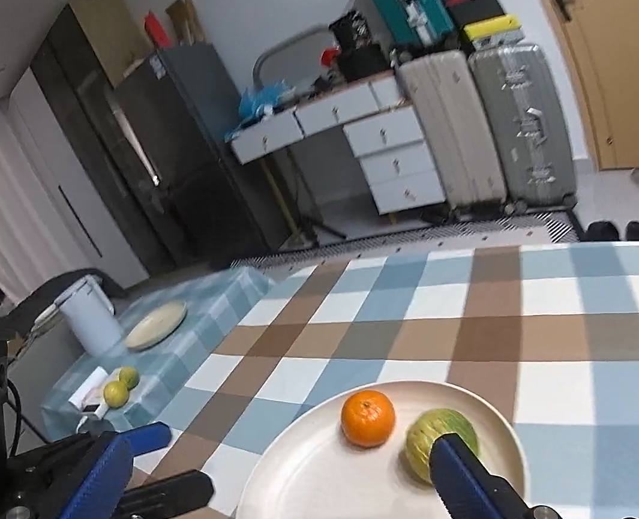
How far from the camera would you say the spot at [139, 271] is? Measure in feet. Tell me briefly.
It's 9.9 ft away.
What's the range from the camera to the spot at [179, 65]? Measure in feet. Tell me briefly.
Estimated at 6.1 ft.
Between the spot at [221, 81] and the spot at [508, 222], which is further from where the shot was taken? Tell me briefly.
The more distant is the spot at [221, 81].
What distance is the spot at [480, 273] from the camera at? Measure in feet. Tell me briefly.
It's roughly 1.4 ft from the lens.
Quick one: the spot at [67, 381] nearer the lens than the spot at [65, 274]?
yes
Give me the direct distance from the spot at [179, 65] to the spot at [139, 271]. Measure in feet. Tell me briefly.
Looks like 6.2 ft.
